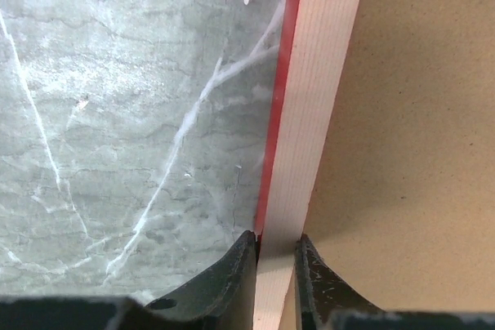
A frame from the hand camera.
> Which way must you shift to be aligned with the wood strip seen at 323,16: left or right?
For the wood strip seen at 323,16, it's right.
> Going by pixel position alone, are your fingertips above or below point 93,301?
The fingertips appear above point 93,301 in the 2D image.
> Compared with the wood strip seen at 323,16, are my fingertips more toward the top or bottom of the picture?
The fingertips are nearer the bottom of the picture than the wood strip seen at 323,16.
